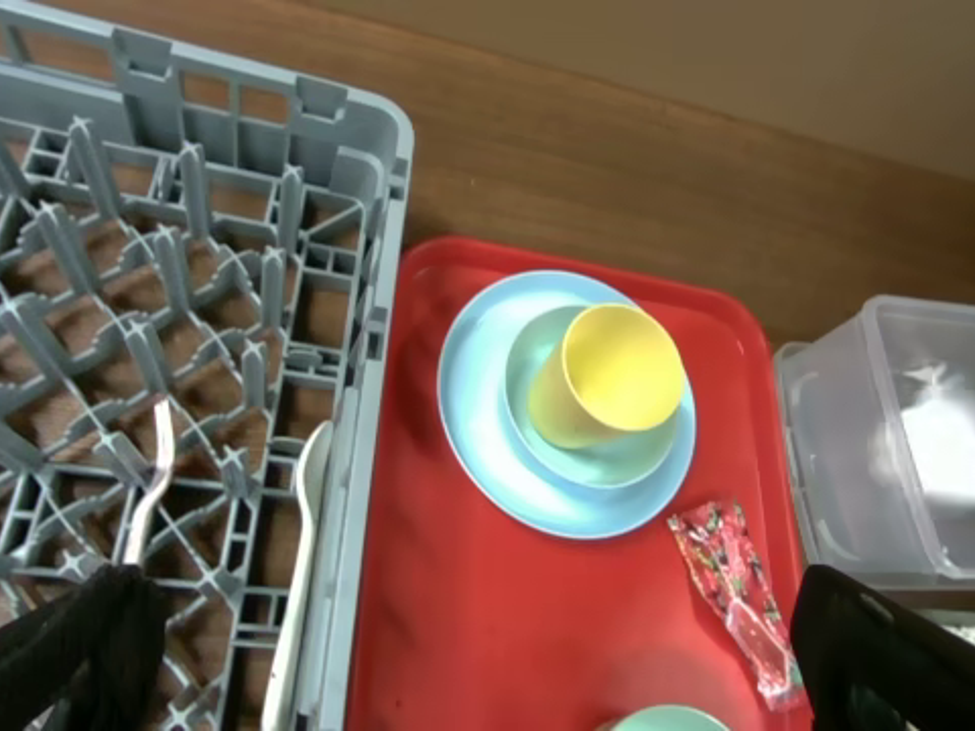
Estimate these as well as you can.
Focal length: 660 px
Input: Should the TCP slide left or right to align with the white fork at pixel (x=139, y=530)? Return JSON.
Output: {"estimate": "left"}
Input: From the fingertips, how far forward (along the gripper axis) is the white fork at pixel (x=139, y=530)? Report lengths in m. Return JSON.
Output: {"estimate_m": 0.192}
